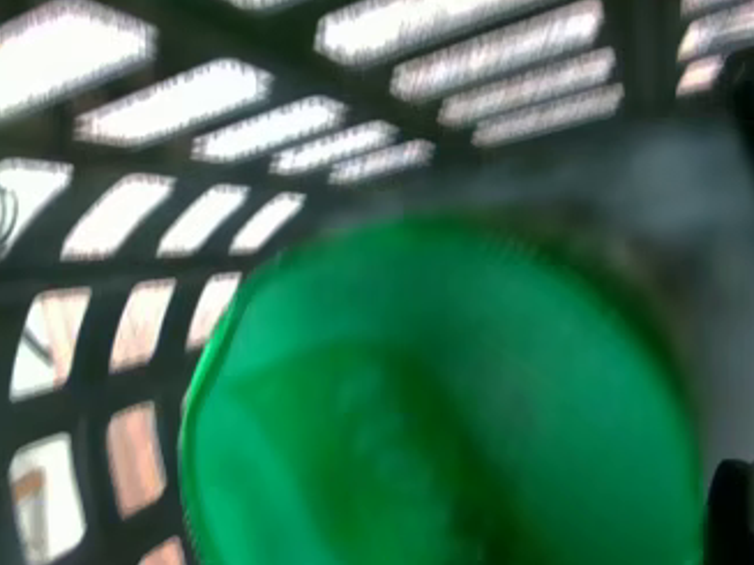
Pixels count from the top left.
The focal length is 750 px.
In the plane at right angles to the fingers, the tool must move to align with the green lid at x=446, y=487 by 1.4 centimeters right and 0.8 centimeters up.
